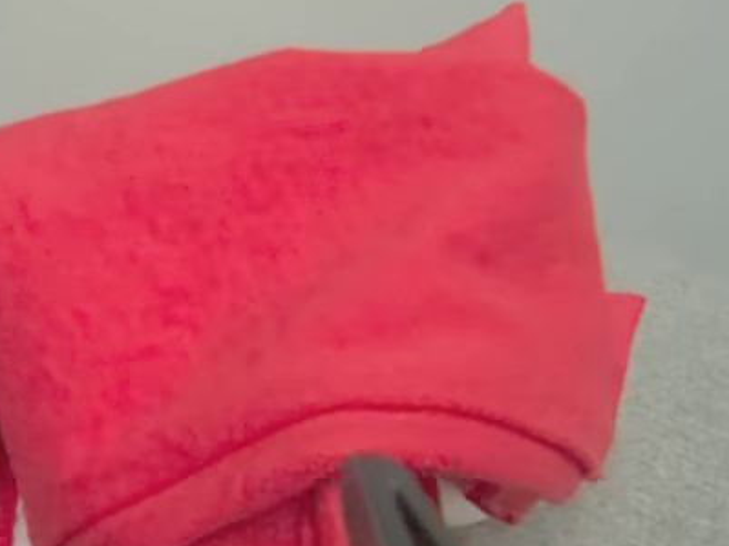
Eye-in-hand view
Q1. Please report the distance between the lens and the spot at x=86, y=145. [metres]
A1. Roughly 0.163 metres.

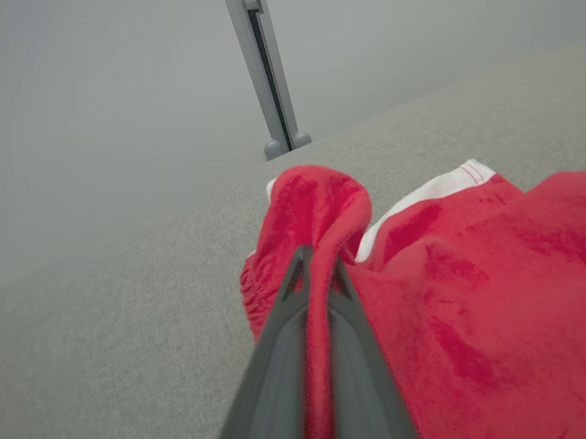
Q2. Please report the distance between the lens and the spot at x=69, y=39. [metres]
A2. Roughly 0.467 metres.

